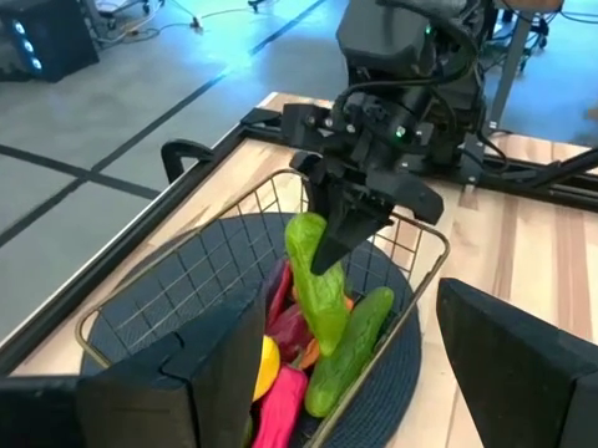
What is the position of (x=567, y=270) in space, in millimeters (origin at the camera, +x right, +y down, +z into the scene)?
(354, 61, 515)

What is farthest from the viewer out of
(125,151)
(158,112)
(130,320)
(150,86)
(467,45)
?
(150,86)

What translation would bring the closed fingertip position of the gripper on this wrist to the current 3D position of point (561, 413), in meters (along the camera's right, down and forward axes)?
(0.025, 0.008, -0.051)

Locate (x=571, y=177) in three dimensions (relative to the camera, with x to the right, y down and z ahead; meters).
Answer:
(0.409, -0.070, 0.588)

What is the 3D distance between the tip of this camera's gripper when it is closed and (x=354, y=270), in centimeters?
42.5

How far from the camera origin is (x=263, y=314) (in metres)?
0.101

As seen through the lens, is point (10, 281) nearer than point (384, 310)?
No

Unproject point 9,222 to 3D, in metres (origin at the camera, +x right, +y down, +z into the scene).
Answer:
(-1.351, -0.009, 1.912)

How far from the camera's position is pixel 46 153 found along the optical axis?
236.4cm

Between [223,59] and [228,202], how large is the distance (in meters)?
3.028

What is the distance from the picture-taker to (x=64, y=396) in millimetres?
36

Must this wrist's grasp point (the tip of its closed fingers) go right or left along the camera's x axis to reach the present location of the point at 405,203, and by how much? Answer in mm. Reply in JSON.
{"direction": "right", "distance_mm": 61}

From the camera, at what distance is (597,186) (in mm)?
615

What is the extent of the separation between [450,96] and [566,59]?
3.263 m

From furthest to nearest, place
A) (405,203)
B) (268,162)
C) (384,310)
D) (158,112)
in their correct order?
(158,112) → (268,162) → (384,310) → (405,203)

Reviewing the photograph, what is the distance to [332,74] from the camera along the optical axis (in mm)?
2990

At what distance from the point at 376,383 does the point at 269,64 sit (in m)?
3.139

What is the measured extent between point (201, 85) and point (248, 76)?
356 millimetres

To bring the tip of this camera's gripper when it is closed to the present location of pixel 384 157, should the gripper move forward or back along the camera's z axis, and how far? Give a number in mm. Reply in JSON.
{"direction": "forward", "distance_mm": 217}

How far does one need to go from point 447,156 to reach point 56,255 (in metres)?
1.687

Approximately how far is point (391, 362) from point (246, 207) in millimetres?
325

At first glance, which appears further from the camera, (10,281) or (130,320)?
(10,281)

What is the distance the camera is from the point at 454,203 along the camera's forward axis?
2.047 feet

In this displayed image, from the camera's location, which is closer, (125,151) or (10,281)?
(10,281)

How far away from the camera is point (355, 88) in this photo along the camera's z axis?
324 mm

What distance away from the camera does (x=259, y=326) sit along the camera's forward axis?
0.321 feet

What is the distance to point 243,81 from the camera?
9.771 ft
